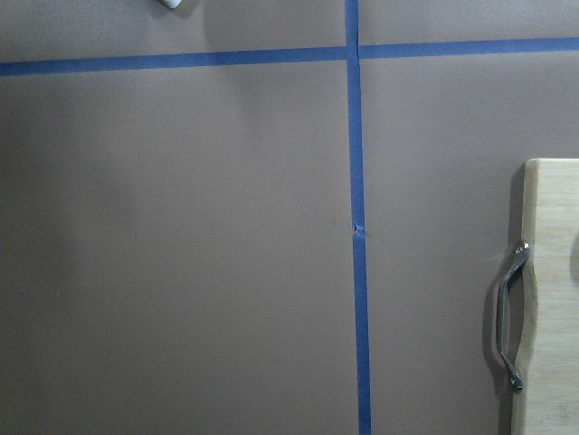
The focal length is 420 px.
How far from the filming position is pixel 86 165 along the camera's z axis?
32.3cm

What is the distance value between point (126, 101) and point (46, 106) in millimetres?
61

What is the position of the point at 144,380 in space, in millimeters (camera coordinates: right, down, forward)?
(-116, 128, 335)

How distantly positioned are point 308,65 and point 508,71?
0.15 m

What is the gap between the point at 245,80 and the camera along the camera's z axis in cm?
31.9

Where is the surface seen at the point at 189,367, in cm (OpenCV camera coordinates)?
(-8.0, 11.7, 33.5)

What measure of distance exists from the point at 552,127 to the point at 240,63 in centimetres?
24.4

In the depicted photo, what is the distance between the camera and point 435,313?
33.3 centimetres

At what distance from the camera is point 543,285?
31.6 centimetres

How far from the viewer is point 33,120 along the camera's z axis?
320mm

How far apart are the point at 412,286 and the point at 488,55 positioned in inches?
7.29

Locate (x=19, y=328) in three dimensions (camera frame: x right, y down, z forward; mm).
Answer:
(-214, 86, 332)

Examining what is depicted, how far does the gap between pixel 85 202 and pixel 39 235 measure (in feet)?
0.15

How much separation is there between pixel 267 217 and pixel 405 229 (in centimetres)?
10.8

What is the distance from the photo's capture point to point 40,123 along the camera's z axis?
12.60 inches

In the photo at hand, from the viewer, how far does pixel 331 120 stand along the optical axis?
32.1cm

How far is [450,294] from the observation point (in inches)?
13.06

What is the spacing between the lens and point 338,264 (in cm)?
33.0
